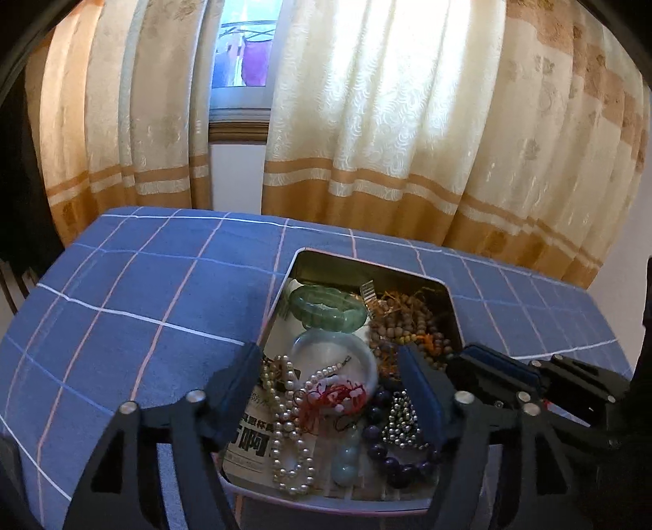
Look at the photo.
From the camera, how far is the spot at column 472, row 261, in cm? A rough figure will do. About 36 centimeters.
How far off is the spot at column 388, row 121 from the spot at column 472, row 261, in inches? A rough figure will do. About 15 inches.
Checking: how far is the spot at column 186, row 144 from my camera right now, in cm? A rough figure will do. About 47 centimeters.
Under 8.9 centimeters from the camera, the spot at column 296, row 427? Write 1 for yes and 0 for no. 0
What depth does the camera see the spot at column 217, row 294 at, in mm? About 220 millimeters.
